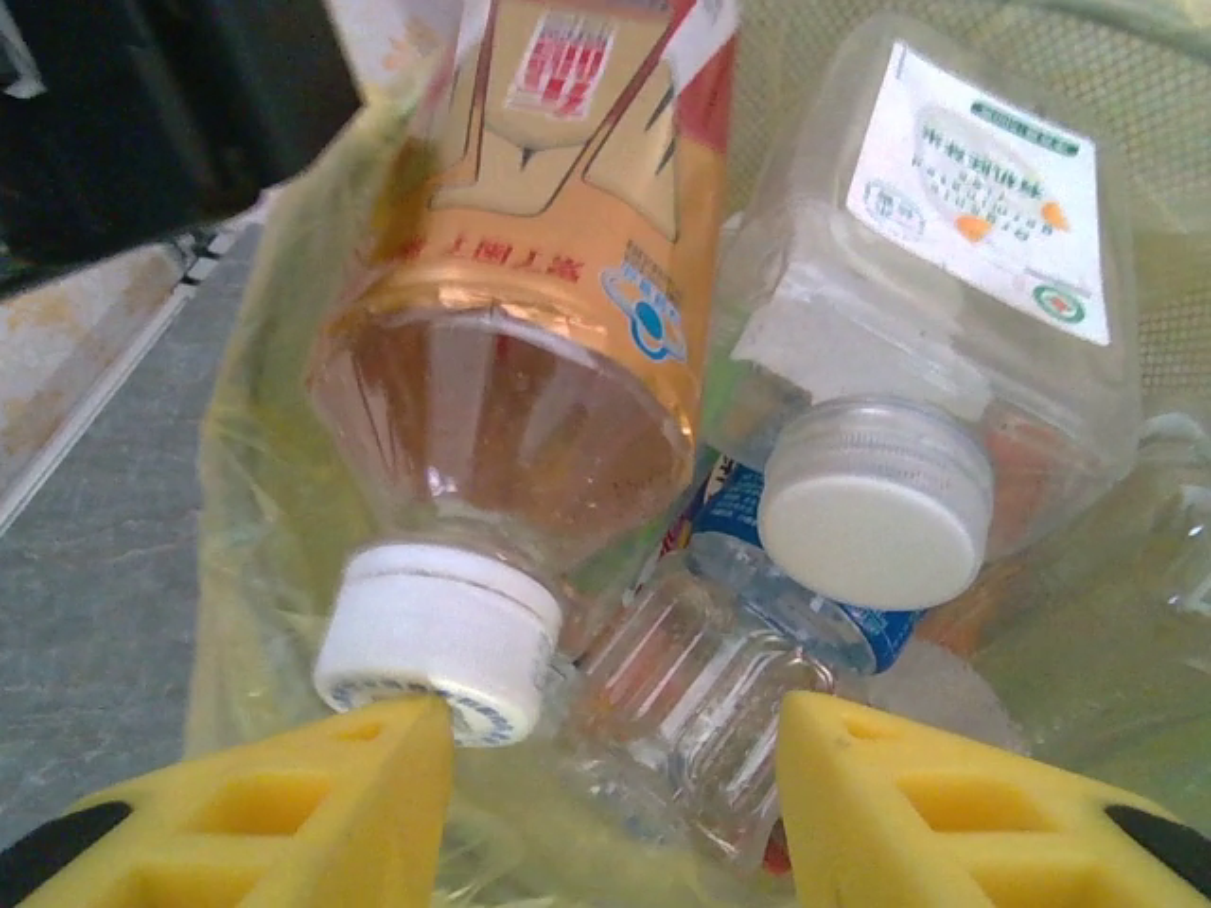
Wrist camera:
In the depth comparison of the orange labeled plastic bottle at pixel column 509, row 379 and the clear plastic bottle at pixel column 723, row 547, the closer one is the orange labeled plastic bottle.
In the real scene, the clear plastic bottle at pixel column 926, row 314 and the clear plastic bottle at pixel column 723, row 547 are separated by 3.1 inches, point to point.
